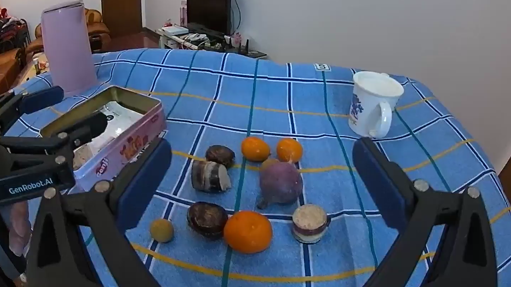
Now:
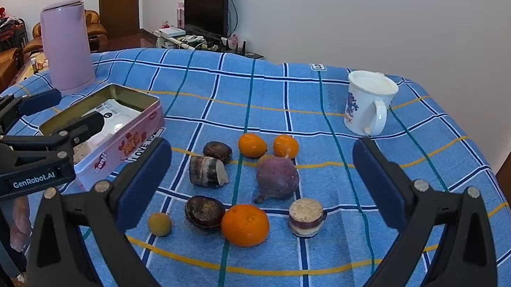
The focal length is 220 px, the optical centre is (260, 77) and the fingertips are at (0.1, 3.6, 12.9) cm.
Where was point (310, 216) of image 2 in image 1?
[314, 223]
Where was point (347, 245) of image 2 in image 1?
[350, 251]
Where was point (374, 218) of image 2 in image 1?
[378, 223]
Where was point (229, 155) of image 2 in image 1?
[232, 160]
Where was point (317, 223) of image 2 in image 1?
[320, 229]
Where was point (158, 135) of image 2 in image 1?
[160, 137]
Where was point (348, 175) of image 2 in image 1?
[353, 179]
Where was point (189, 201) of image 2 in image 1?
[191, 207]
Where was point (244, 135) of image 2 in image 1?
[247, 138]
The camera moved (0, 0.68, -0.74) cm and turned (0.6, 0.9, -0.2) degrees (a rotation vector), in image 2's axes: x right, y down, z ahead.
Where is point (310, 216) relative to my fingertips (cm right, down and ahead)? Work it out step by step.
Match in image 1: (314, 223)
Lens distortion: too large to triangulate
Depth by eye ≈ 18.1 cm
Right of the camera ≈ 4.9 cm
Down from the camera ≈ 13.8 cm
Offset = (right, down, depth) - fingertips = (4.9, 13.8, 18.1) - (0.1, 3.6, 12.9) = (4.8, 10.2, 5.2) cm
Between the fingers? no
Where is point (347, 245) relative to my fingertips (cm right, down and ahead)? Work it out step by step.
Match in image 1: (350, 251)
Lens distortion: too large to triangulate
Depth by eye ≈ 16.2 cm
Right of the camera ≈ 8.9 cm
Down from the camera ≈ 17.2 cm
Offset = (right, down, depth) - fingertips = (8.9, 17.2, 16.2) - (0.1, 3.6, 12.9) = (8.8, 13.6, 3.3) cm
Between the fingers? no
